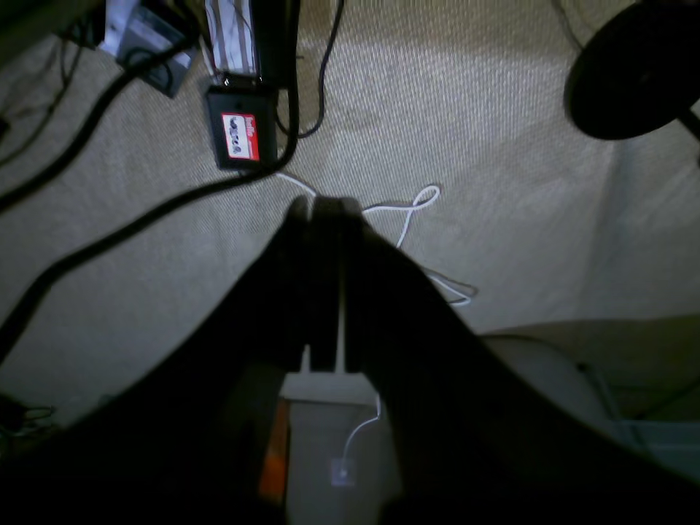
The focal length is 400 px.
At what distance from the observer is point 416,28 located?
0.617 metres

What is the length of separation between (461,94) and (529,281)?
563 mm

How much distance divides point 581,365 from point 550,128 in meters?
0.962

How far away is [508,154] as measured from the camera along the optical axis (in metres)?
0.781

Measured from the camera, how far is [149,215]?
875mm

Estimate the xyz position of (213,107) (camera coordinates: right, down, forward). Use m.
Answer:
(-0.214, -0.242, 0.616)

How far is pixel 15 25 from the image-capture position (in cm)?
15.1

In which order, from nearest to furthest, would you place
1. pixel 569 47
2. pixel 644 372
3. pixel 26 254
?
pixel 569 47
pixel 26 254
pixel 644 372

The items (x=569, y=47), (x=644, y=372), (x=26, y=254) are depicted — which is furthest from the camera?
(x=644, y=372)

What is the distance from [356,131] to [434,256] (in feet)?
1.252

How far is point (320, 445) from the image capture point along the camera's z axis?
1579 millimetres

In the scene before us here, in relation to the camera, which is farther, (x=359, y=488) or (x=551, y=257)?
(x=359, y=488)

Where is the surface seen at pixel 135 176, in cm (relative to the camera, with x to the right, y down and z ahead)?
(-44.4, -17.7, 80.5)

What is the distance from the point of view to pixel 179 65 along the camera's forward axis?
2.081 ft

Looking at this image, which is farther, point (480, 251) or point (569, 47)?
point (480, 251)

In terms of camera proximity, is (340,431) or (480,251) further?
(340,431)

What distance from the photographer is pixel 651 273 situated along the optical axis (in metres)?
1.054

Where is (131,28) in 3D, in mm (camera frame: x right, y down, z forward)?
(-328, -351, 583)

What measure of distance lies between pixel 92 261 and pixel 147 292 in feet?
0.517

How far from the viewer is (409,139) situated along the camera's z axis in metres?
0.750

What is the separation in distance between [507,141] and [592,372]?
102.2cm

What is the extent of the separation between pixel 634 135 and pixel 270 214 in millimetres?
715

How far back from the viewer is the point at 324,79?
2.185ft
